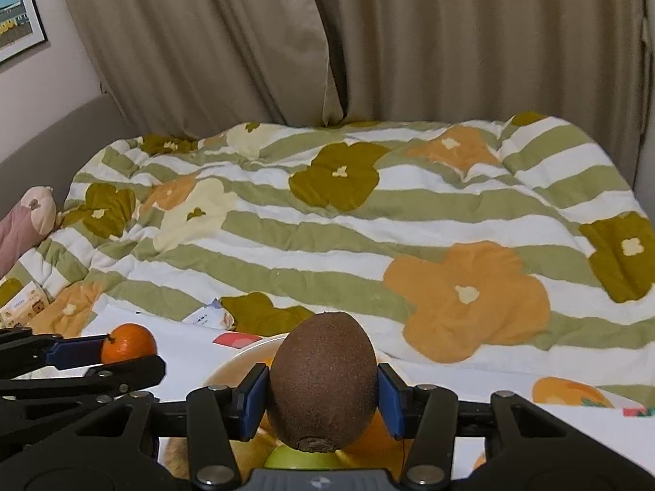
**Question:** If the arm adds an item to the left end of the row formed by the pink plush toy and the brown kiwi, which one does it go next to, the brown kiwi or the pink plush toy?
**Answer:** the pink plush toy

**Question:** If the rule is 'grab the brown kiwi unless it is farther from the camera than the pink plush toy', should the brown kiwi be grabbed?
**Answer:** yes

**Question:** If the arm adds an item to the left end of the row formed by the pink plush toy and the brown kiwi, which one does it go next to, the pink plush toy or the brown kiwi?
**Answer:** the pink plush toy

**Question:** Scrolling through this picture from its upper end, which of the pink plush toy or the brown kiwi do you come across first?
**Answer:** the pink plush toy

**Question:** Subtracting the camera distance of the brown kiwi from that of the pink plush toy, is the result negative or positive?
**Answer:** positive

